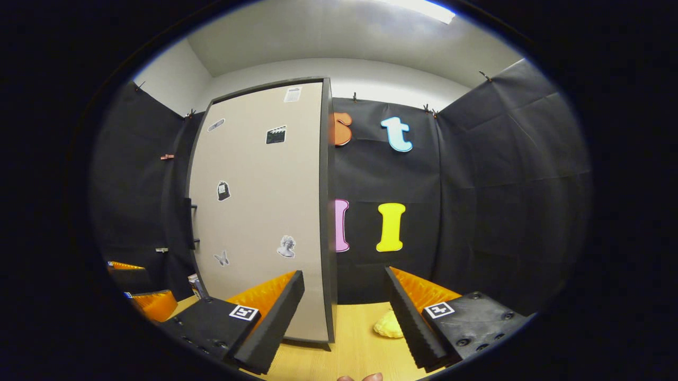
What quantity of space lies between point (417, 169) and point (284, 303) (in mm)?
909

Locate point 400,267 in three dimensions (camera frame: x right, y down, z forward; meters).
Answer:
(0.312, 0.440, 0.798)

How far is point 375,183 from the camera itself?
81.7cm

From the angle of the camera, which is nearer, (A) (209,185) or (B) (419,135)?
(A) (209,185)

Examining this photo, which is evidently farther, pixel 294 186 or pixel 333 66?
pixel 333 66

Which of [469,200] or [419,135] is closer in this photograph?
[469,200]

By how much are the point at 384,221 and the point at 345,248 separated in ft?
0.795

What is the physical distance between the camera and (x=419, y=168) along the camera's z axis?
849mm

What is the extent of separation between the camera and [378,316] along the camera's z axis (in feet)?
1.705

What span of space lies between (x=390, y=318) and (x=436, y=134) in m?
1.113

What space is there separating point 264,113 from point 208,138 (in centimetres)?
15.8

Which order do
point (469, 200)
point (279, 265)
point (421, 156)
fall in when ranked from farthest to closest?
point (421, 156), point (469, 200), point (279, 265)

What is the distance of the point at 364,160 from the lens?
82.0 cm

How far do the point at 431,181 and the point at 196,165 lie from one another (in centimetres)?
100.6

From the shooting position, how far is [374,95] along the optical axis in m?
0.904

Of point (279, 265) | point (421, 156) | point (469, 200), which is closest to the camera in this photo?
point (279, 265)

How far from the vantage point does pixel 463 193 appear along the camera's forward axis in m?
0.701

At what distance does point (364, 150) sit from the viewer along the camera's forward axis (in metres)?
0.824

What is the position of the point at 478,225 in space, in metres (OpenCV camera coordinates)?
(0.609, 0.158, 0.577)

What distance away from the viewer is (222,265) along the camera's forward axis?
29.0 centimetres

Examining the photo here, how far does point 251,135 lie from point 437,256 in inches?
41.08

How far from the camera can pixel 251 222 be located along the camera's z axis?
292mm

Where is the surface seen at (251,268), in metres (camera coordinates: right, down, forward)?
(-0.186, 0.172, 0.287)
